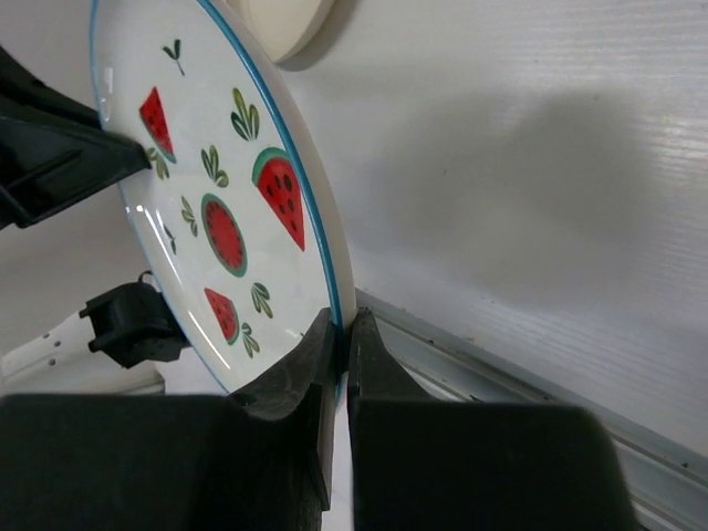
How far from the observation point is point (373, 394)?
0.08 meters

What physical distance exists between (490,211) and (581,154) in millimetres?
61

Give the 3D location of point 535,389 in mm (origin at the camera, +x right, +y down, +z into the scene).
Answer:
(103, 76, 259)

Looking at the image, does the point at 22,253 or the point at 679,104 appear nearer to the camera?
the point at 679,104

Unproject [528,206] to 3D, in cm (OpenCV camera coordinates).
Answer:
(9.5, -3.2, 25.0)

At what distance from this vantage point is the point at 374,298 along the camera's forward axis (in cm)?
35.8

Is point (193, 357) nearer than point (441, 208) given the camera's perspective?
No

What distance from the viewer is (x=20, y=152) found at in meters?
0.24

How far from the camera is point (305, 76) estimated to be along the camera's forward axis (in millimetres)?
396

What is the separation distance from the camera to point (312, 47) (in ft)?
1.26

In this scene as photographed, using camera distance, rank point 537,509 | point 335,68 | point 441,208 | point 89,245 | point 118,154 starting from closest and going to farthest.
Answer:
point 537,509 → point 118,154 → point 441,208 → point 335,68 → point 89,245

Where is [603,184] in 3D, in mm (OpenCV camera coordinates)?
(122, -40, 219)

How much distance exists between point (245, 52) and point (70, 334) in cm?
44.7

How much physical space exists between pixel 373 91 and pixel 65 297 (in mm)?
646

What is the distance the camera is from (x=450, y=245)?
0.966 ft

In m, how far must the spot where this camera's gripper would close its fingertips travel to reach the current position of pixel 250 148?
0.07

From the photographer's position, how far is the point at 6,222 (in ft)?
0.82

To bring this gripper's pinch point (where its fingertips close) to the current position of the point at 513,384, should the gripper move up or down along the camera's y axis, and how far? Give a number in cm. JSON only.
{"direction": "down", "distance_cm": 5.7}

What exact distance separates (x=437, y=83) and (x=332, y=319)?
218 millimetres

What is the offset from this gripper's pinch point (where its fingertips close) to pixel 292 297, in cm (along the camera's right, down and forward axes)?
(-2.3, -0.5, 2.7)

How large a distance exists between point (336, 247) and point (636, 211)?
164mm

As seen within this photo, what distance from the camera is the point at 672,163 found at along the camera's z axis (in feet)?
0.64

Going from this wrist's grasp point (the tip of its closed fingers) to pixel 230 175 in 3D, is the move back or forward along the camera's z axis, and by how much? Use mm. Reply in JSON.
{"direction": "forward", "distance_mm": 29}

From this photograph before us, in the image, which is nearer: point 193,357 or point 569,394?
point 569,394

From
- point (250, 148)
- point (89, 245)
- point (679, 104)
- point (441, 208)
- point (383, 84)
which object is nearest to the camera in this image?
point (250, 148)

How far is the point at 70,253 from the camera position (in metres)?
0.69
